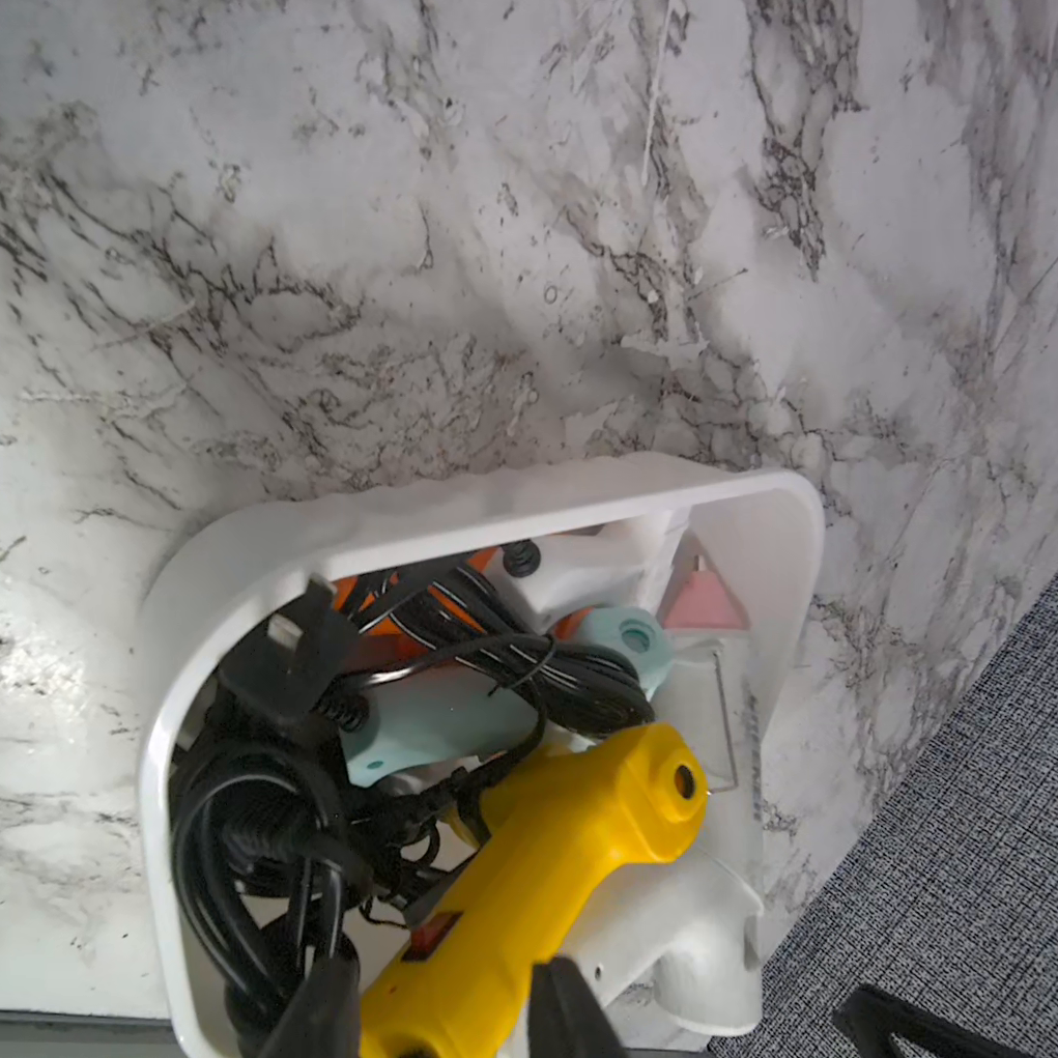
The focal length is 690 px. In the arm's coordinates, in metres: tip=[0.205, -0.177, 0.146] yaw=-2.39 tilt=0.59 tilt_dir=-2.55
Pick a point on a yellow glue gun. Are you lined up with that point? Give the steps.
Yellow glue gun: at (588, 811)
Spot straight below the gripper: (168, 573)
Offset right in the picture: about 0.069 m
Offset up in the picture: about -0.043 m
Picture right, in the arm's axes = (cos(yaw), sin(yaw)) = (cos(-2.39), sin(-2.39)) = (-0.731, -0.683)
Picture up, in the arm's axes = (-sin(yaw), cos(yaw)) = (0.683, -0.731)
Move = offset right * picture right + offset up * picture up = 0.069 * (-0.731, -0.683) + (-0.043) * (0.683, -0.731) = (-0.080, -0.016) m
New position = tip + move = (0.205, -0.177) + (-0.080, -0.016) = (0.125, -0.193) m
Length of the move = sqrt((-0.080)^2 + (-0.016)^2) = 0.082 m
Lined up (within 0.02 m)? 0.082 >= 0.02, so no
